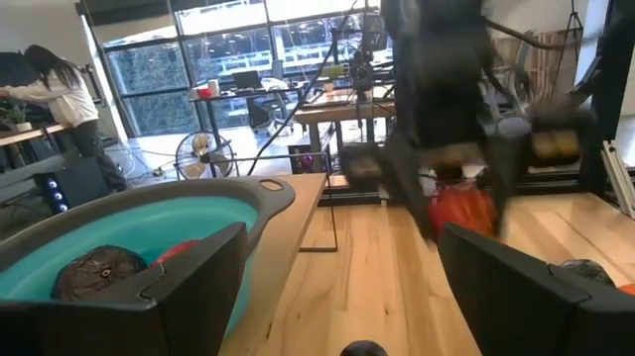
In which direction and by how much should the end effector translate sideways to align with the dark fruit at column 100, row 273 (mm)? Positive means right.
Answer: -174
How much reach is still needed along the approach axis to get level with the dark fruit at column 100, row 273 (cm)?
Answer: 10.1
